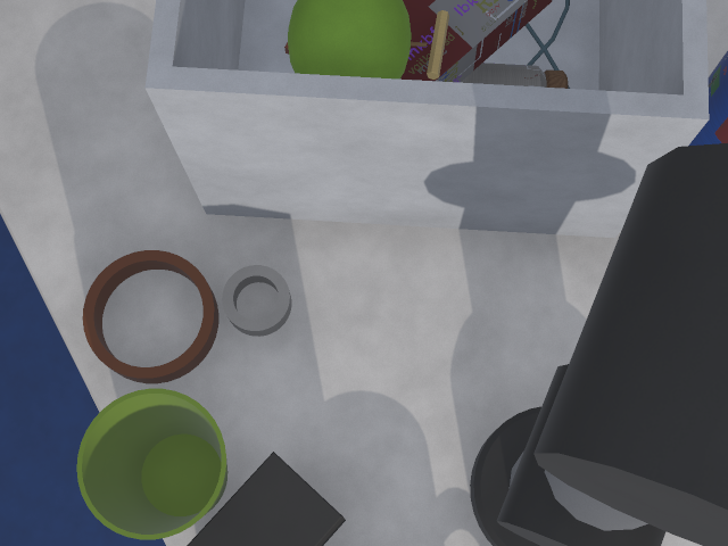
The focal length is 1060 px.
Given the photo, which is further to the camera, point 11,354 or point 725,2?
point 11,354

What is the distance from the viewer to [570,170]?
645 mm

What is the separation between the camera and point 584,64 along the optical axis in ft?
2.64

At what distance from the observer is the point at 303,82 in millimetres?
567

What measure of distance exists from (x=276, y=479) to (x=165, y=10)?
0.28 metres

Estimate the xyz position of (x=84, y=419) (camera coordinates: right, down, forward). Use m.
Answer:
(-0.437, 0.229, 1.660)

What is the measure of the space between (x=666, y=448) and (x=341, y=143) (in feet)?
1.33

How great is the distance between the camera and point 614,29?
2.474ft

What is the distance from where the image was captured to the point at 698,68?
1.862 ft

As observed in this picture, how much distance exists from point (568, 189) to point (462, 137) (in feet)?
0.35

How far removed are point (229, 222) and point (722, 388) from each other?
564 mm

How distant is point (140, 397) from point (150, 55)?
0.675ft

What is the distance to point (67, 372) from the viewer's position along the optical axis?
5.506ft

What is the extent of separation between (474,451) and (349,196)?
19.6 centimetres

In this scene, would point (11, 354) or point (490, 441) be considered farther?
point (11, 354)

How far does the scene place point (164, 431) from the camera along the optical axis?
28.32 inches

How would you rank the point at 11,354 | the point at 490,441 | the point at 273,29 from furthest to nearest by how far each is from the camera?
the point at 11,354 → the point at 273,29 → the point at 490,441

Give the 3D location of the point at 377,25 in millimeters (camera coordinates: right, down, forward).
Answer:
(8, -144, 618)

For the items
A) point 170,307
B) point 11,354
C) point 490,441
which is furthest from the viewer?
point 11,354

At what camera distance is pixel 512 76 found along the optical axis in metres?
0.73

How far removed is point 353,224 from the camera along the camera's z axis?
2.547 ft

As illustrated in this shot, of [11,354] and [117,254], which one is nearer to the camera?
[117,254]

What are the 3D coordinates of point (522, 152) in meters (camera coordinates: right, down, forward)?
(0.093, -0.071, 0.623)
